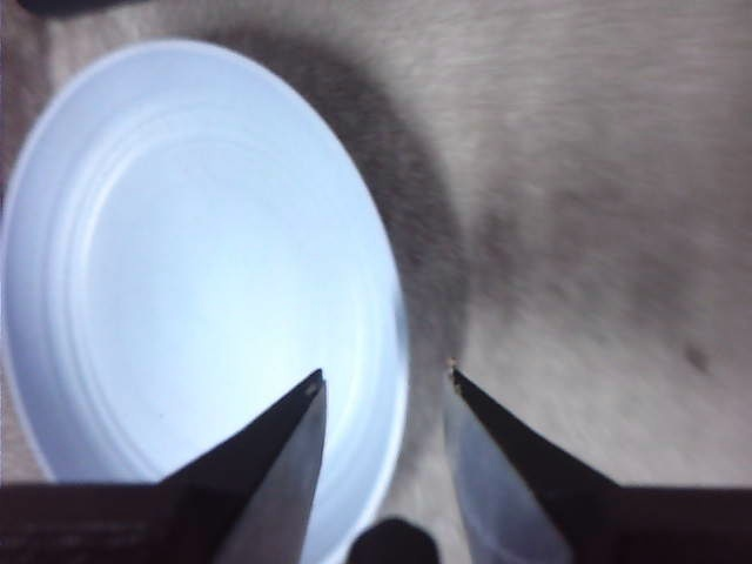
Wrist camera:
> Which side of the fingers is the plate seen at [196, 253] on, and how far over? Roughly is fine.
About 0.07 m to the left.
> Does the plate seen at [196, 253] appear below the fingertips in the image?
No.
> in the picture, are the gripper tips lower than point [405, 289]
Yes.
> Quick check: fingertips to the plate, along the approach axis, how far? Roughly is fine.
0.09 m.
